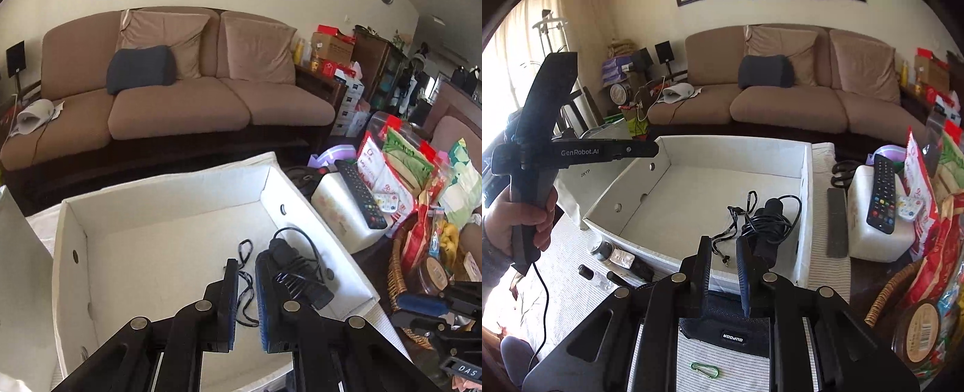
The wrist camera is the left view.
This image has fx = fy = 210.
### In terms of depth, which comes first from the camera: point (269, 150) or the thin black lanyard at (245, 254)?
thin black lanyard at (245, 254)

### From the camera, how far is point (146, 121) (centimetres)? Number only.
76.1

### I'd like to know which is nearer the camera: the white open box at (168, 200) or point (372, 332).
point (372, 332)

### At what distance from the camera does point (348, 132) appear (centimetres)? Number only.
190.5

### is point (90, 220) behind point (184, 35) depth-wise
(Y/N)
N.

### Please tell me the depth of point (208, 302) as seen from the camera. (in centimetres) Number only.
7.7

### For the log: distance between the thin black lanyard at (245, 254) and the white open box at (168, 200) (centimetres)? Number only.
16.7

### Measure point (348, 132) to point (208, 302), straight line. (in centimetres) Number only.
225.0

